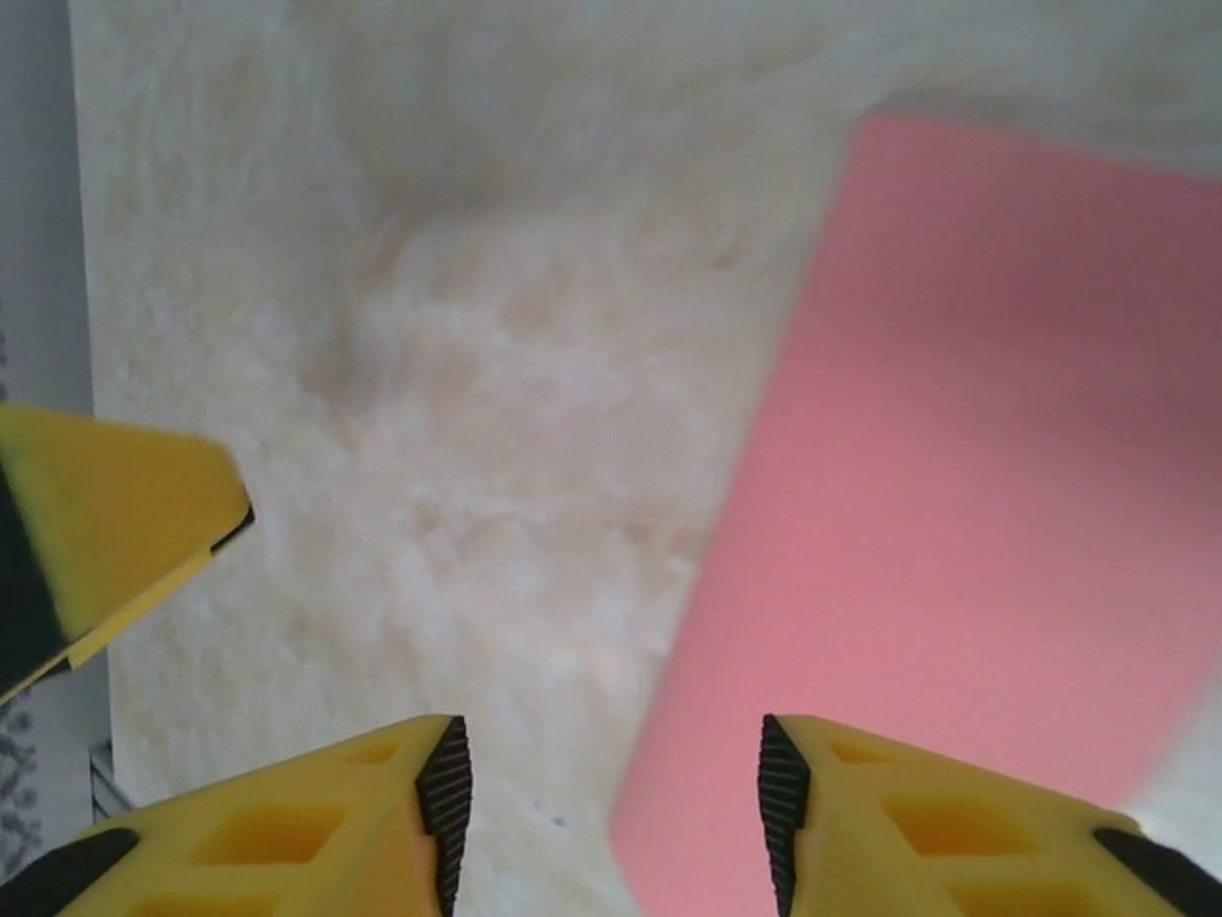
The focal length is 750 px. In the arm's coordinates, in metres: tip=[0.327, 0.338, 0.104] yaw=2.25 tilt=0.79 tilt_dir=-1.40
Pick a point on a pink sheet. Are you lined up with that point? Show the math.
Pink sheet: at (965, 558)
Spot straight below the gripper: (895, 598)
Offset right in the image: about 0.014 m
Offset up in the image: about 0.011 m
Image right, in the arm's axes = (cos(yaw), sin(yaw)) = (cos(2.25), sin(2.25)) = (-0.628, 0.778)
Image up, in the arm's axes = (-sin(yaw), cos(yaw)) = (-0.778, -0.628)
Move = offset right * image right + offset up * image up = 0.014 * (-0.628, 0.778) + 0.011 * (-0.778, -0.628) = (-0.017, 0.004) m
Goal = tip + move = (0.327, 0.338) + (-0.017, 0.004) = (0.310, 0.342) m
Distance to move = sqrt((-0.017)^2 + 0.004^2) = 0.017 m
Lined up (within 0.02 m)? 0.017 < 0.02, so yes
